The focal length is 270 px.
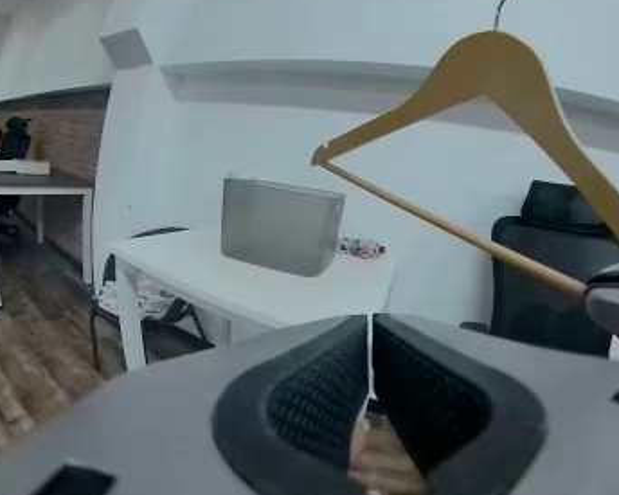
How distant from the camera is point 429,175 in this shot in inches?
36.07

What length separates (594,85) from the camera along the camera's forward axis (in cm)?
48.5

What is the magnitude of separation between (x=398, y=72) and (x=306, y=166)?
1.734ft

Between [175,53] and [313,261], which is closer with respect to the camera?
[313,261]

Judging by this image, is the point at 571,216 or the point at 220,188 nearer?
the point at 571,216

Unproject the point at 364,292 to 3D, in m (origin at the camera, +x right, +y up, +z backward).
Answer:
(0.141, -0.121, -0.720)

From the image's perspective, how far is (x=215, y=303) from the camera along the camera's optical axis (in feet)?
2.005

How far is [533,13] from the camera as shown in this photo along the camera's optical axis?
496mm

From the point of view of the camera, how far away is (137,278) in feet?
2.772

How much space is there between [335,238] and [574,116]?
40.37 inches

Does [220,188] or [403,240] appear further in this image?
[220,188]

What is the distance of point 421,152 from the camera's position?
2.971ft

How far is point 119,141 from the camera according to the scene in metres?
1.293

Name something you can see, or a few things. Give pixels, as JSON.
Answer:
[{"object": "hanger", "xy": [504, 137]}]

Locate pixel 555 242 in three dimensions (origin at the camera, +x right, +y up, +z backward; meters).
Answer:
(0.806, -0.030, -0.695)

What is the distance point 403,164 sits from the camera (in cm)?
94.3

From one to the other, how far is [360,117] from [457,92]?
908 millimetres

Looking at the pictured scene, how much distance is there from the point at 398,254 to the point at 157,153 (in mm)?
1306
